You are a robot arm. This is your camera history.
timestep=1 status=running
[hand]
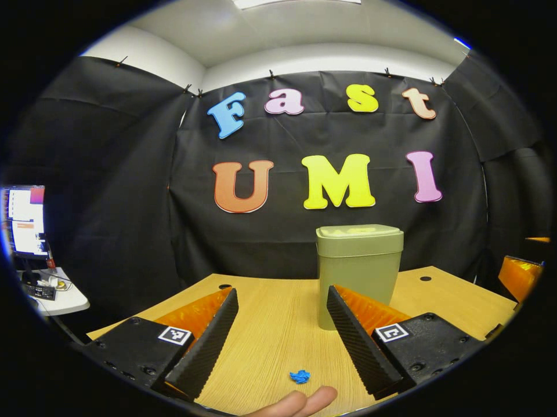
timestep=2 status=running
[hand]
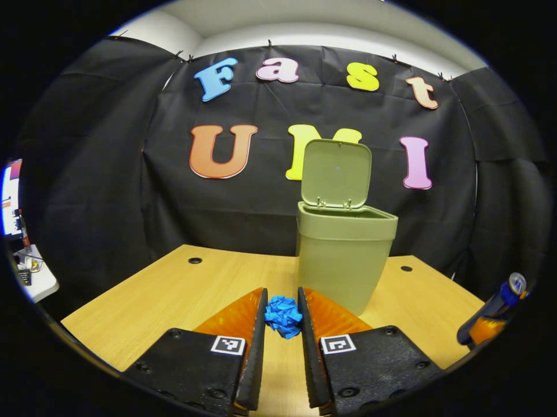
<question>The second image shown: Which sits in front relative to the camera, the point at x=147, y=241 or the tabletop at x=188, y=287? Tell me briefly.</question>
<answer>Going with the tabletop at x=188, y=287.</answer>
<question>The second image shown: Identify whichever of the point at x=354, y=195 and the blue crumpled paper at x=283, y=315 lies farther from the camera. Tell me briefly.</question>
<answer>That's the point at x=354, y=195.</answer>
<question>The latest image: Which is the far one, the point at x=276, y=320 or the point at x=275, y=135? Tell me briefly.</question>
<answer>The more distant is the point at x=275, y=135.</answer>
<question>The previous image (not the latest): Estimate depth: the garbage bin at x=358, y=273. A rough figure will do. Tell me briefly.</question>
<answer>Roughly 32 cm from the viewpoint.</answer>
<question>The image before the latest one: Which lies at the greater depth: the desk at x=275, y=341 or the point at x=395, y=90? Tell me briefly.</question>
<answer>The point at x=395, y=90 is more distant.</answer>
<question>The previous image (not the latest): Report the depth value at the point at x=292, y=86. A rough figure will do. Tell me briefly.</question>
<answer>I'd say 88 cm.</answer>
